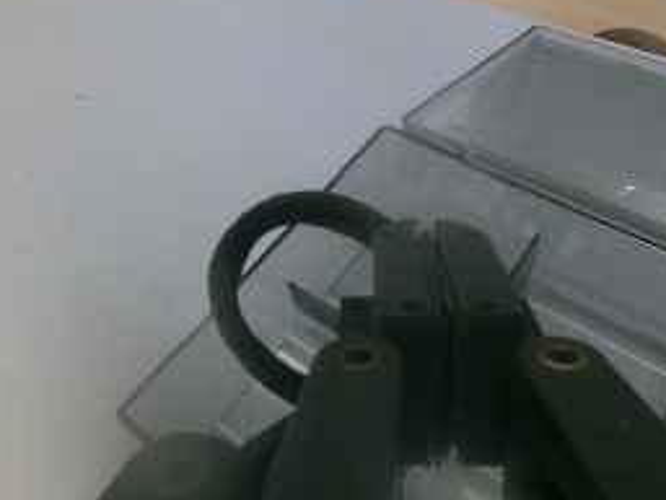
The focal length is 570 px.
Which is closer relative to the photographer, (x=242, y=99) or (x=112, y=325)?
(x=112, y=325)

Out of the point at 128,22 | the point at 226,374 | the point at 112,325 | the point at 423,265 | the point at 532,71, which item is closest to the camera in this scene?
the point at 423,265

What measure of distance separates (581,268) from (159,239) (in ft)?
0.540

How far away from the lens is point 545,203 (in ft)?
0.566

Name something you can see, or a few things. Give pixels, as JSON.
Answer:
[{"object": "hair tie", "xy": [260, 283]}]

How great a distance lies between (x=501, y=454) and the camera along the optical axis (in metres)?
0.079

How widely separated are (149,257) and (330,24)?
16.0cm

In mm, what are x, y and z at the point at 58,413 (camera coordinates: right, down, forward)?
(-94, 56, 203)

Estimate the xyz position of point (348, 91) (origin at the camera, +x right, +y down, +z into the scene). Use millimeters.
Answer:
(8, -76, 270)

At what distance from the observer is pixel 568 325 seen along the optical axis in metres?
0.183

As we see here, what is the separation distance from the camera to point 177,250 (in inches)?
9.24

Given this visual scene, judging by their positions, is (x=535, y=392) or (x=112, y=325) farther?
(x=112, y=325)

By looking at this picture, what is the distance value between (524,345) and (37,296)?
216 millimetres

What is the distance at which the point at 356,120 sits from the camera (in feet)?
0.846

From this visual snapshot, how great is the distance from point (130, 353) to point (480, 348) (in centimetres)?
16.6

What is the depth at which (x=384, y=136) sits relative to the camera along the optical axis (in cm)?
19.4

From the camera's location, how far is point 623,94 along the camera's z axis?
237mm

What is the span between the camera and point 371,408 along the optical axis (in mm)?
63
